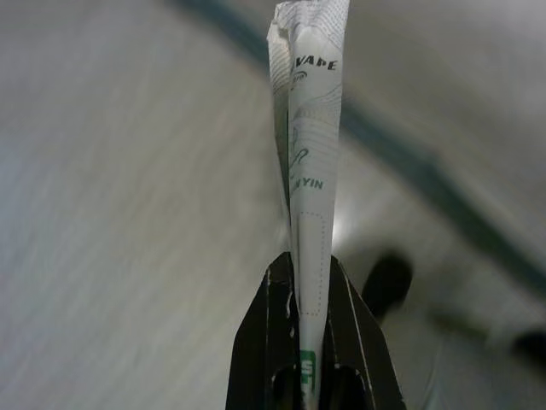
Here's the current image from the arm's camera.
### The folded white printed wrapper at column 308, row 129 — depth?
The z-distance from the camera to the folded white printed wrapper at column 308, row 129 is 3.4 inches.

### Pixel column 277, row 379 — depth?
The z-distance from the camera to pixel column 277, row 379 is 2.6 inches.

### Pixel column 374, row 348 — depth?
The z-distance from the camera to pixel column 374, row 348 is 2.7 inches.

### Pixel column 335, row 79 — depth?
The z-distance from the camera to pixel column 335, row 79 is 3.7 inches.

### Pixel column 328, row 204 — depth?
The z-distance from the camera to pixel column 328, row 204 is 3.0 inches.

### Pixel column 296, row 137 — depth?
The z-distance from the camera to pixel column 296, row 137 is 3.4 inches.

